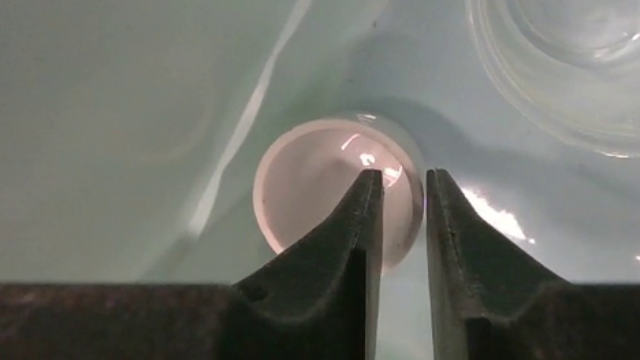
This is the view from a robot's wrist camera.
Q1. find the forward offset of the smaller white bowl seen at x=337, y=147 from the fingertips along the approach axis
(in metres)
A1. Looks like 0.014 metres.

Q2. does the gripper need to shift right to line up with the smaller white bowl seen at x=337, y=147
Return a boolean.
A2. False

